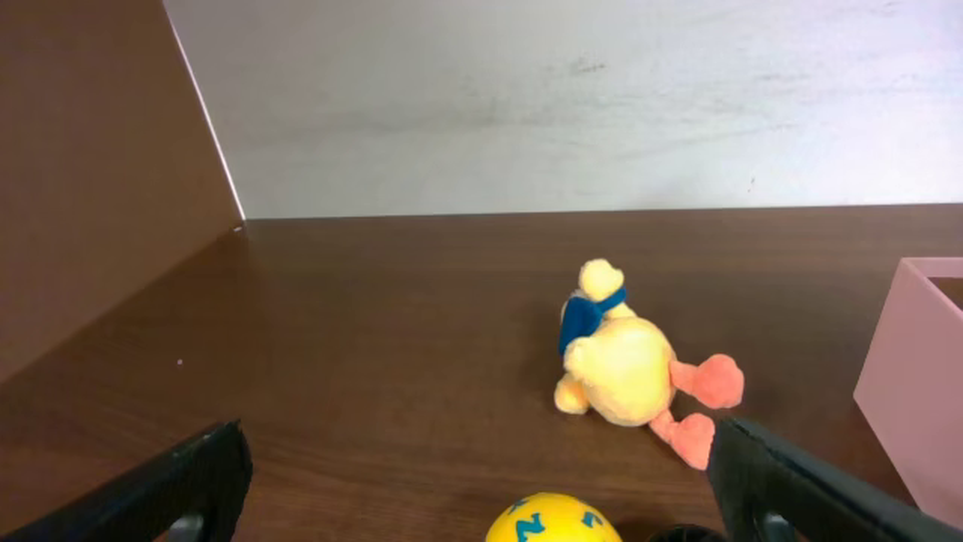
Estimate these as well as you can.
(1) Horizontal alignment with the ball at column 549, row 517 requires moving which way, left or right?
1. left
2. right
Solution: 2. right
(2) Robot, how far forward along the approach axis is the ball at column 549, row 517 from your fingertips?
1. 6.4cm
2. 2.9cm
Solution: 1. 6.4cm
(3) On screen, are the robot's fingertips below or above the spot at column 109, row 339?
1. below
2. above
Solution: 1. below
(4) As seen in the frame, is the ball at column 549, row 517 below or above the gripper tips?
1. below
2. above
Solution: 1. below
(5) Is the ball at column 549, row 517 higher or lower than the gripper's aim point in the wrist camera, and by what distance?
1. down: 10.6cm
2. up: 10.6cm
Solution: 1. down: 10.6cm
